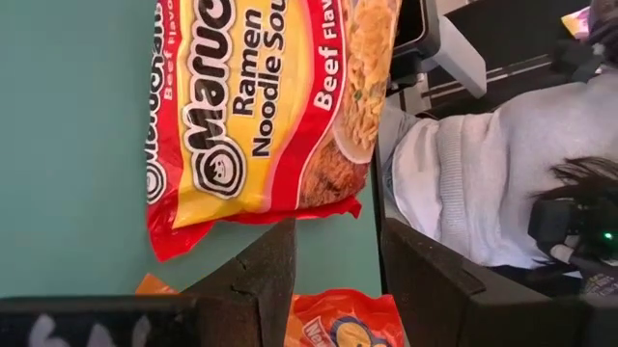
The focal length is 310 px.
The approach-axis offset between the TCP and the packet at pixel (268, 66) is 2.6 cm.
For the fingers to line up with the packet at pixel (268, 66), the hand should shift 2.6 cm left.
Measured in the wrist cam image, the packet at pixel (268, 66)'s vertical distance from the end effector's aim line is 5.4 cm up.
